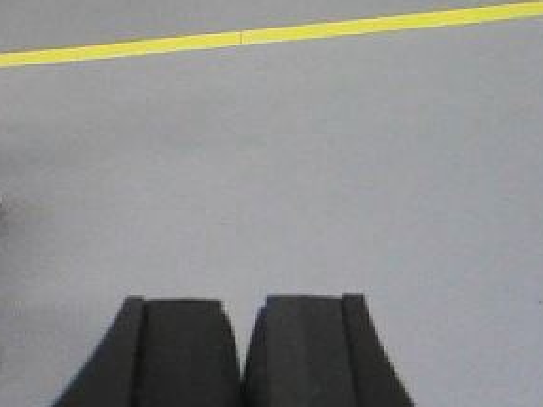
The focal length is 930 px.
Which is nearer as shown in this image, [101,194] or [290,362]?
[290,362]

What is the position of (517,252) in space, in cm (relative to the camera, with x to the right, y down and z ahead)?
(35.3, 6.9, 136.7)

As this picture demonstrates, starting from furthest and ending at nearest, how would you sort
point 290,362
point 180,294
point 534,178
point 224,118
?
1. point 224,118
2. point 534,178
3. point 180,294
4. point 290,362

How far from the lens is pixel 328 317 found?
0.147 meters

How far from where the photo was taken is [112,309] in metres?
1.370

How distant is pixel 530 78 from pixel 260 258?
635mm

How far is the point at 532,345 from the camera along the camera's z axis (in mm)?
1243

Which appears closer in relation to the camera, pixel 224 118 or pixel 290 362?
pixel 290 362

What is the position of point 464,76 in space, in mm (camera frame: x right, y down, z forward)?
(354, -232, 1711)

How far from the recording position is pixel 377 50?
1810mm

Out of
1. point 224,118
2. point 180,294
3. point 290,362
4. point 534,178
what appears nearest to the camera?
point 290,362

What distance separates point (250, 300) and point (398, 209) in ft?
0.928

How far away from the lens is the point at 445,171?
152.0 centimetres

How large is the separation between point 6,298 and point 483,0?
3.683 feet

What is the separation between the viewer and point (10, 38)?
200.7 cm

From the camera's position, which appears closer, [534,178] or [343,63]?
[534,178]

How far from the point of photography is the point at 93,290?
4.593 feet

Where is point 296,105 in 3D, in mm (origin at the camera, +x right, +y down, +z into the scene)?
(46, -180, 1705)

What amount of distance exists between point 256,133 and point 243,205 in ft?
0.633

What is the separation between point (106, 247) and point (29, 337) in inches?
7.73

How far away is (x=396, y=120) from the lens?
1637mm

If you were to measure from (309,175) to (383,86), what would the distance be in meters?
0.278

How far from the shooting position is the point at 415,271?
4.470ft
